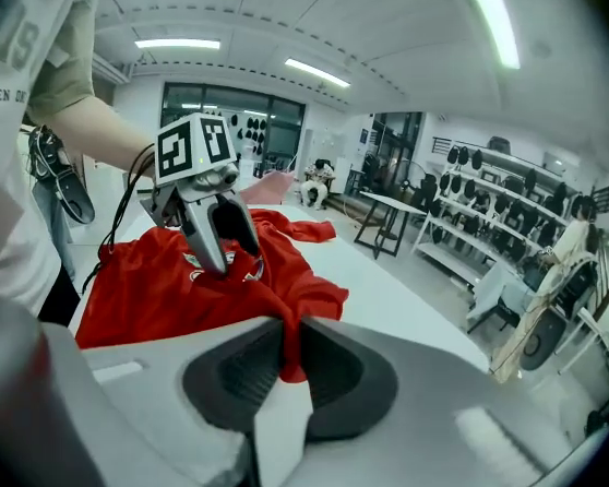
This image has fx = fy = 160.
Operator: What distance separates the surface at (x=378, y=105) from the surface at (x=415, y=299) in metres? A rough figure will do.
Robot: 4.6
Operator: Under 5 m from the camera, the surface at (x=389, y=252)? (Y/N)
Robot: Y
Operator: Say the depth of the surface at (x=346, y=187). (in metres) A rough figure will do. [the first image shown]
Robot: 5.1
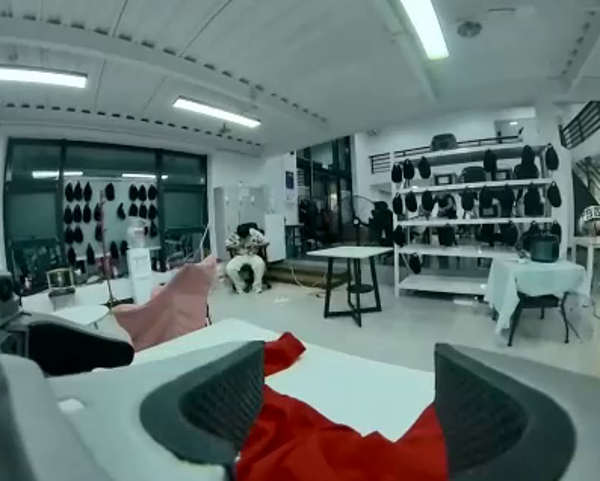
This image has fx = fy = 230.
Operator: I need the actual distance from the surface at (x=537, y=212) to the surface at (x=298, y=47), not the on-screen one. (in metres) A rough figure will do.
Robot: 3.2
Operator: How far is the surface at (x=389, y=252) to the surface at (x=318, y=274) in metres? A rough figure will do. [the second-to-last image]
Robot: 2.4
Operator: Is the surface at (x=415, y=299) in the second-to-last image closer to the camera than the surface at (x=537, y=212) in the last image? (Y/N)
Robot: Y
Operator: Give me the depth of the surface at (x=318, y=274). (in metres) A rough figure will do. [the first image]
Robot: 0.3
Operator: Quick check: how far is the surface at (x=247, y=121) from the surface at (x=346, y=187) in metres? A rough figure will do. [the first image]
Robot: 3.5
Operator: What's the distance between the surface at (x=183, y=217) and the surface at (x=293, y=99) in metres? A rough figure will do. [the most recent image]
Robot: 3.0
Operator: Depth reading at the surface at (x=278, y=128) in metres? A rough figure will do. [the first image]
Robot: 3.8
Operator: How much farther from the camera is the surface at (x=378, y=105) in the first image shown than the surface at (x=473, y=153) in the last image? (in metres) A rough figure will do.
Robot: 1.0
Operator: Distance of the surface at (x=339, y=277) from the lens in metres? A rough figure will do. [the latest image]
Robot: 3.8
